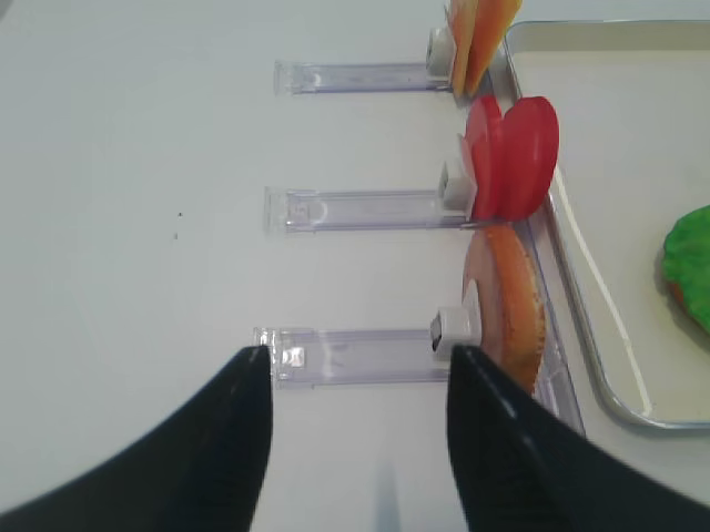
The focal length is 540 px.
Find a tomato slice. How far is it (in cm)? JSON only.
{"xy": [484, 128], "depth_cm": 34.4}
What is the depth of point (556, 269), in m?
0.37
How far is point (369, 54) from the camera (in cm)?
50.2
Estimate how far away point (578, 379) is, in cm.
32.5
